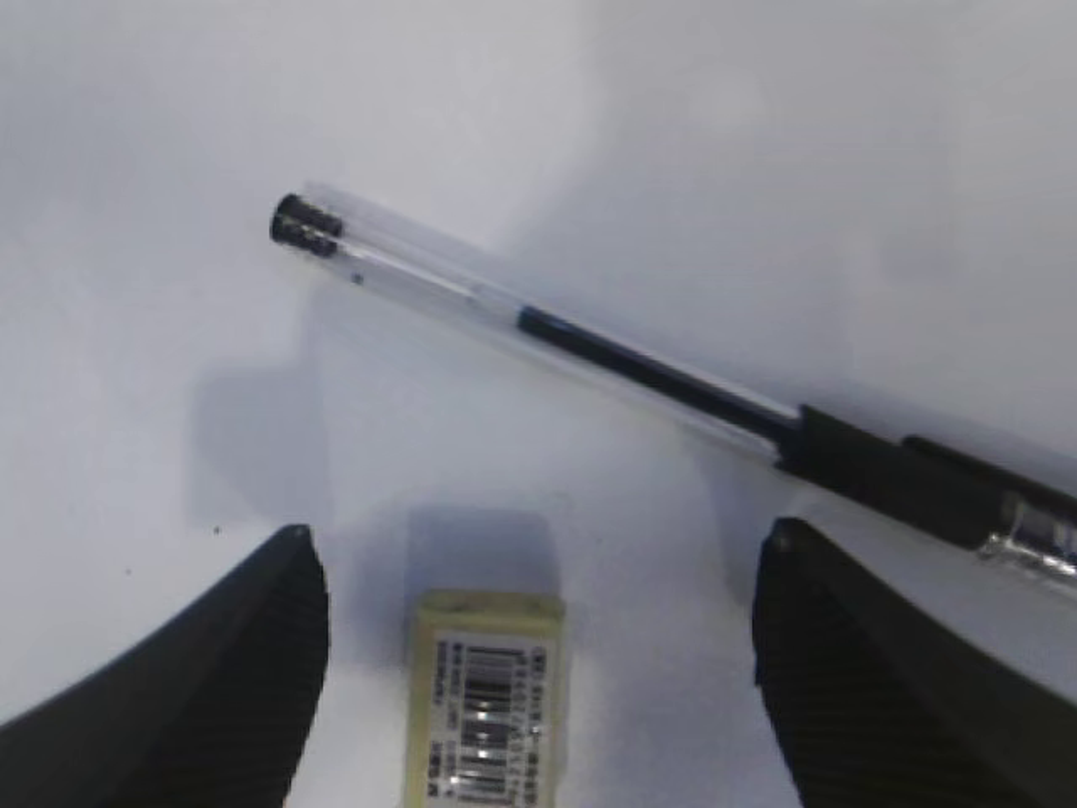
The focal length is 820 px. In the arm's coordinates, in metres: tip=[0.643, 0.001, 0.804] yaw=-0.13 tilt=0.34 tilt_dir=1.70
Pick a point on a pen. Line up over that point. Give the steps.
Pen: at (673, 379)
Spot straight below the gripper: (537, 528)
Offset right in the picture ≈ 0.020 m
Offset up in the picture ≈ 0.024 m
Picture right, in the arm's axes = (cos(yaw), sin(yaw)) = (cos(-0.13), sin(-0.13)) = (0.992, -0.130)
Picture up, in the arm's axes = (-sin(yaw), cos(yaw)) = (0.130, 0.992)
Move = offset right × picture right + offset up × picture up = 0.020 × (0.992, -0.130) + 0.024 × (0.130, 0.992) = (0.023, 0.021) m
New position = tip + move = (0.643, 0.001) + (0.023, 0.021) = (0.666, 0.022) m
Length of the move = √(0.023² + 0.021²) = 0.031 m
Lined up before the move (within 0.02 m)? 0.031 ≥ 0.02, so no
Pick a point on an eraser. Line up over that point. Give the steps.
Eraser: at (485, 697)
Spot straight below the gripper: (537, 528)
Offset right in the picture ≈ -0.007 m
Offset up in the picture ≈ -0.020 m
Picture right, in the arm's axes = (cos(yaw), sin(yaw)) = (cos(-0.13), sin(-0.13)) = (0.992, -0.130)
Picture up, in the arm's axes = (-sin(yaw), cos(yaw)) = (0.130, 0.992)
Move = offset right × picture right + offset up × picture up = -0.007 × (0.992, -0.130) + (-0.020) × (0.130, 0.992) = (-0.010, -0.019) m
New position = tip + move = (0.643, 0.001) + (-0.010, -0.019) = (0.633, -0.018) m
Length of the move = √((-0.010)² + (-0.019)²) = 0.021 m
Lined up before the move (within 0.02 m)? 0.021 ≥ 0.02, so no
